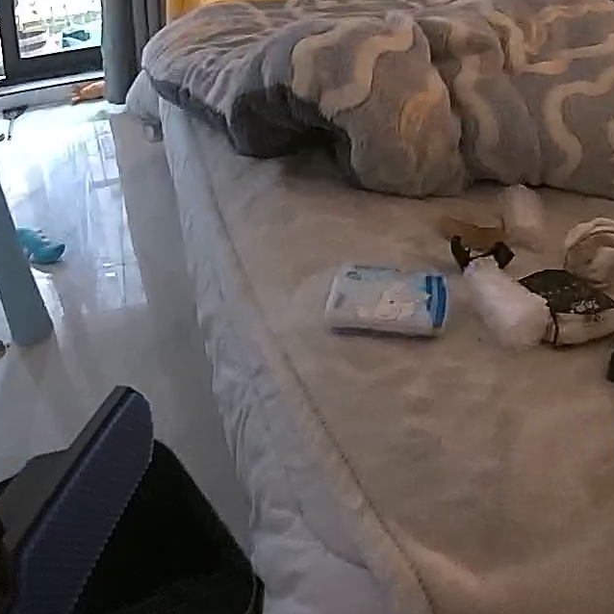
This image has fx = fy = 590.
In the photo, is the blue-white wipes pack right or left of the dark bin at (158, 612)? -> right
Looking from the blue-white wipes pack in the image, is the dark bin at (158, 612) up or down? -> down
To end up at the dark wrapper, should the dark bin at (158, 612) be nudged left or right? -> right
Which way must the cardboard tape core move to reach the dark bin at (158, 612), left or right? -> left
